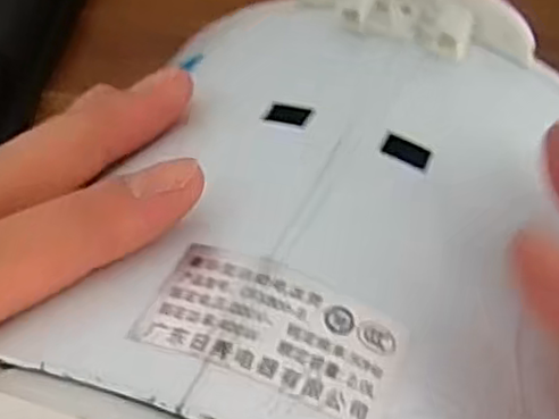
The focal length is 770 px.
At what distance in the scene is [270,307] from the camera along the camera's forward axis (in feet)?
0.483

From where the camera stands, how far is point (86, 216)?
15.2cm

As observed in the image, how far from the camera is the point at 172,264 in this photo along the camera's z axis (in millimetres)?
157

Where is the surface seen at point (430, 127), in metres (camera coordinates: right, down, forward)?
(0.037, -0.020, 0.186)

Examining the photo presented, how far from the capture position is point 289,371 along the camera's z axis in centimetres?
13.9

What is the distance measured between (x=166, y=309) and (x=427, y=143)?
74mm

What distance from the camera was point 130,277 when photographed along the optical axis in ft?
0.512

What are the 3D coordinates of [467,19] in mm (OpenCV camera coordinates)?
(52, -53, 207)

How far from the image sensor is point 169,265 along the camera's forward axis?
0.157m

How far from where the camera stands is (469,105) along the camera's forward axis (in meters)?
0.194

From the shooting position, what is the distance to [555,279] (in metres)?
0.139

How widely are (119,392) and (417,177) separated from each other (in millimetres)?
80

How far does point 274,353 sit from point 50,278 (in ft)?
0.154

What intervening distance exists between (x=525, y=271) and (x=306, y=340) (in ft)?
0.141

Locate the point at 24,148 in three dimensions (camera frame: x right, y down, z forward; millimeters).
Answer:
(-58, -14, 183)

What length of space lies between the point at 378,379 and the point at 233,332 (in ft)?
0.092

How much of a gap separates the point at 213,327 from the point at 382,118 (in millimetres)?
71

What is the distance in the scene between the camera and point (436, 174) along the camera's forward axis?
6.95 inches
